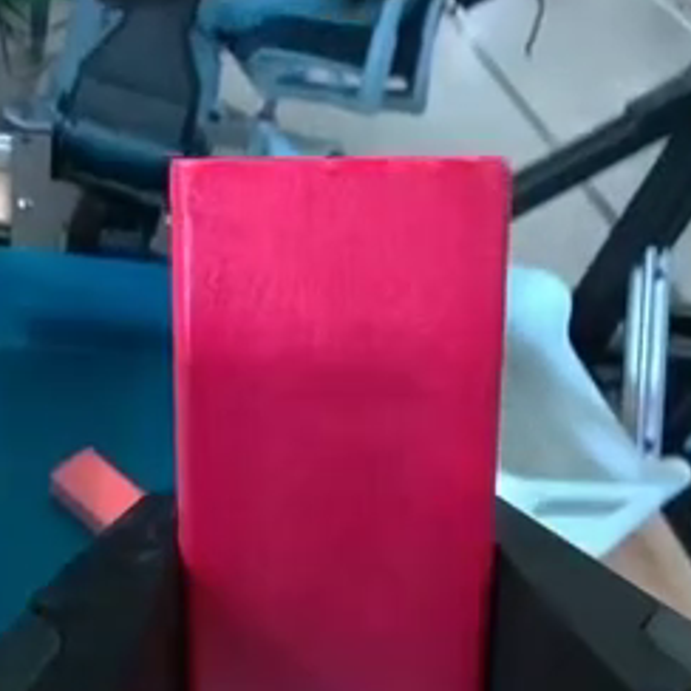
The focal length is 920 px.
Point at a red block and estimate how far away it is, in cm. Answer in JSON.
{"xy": [338, 253], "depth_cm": 8.1}
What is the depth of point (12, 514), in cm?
46.5
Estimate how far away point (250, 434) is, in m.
0.09
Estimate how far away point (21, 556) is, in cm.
44.8
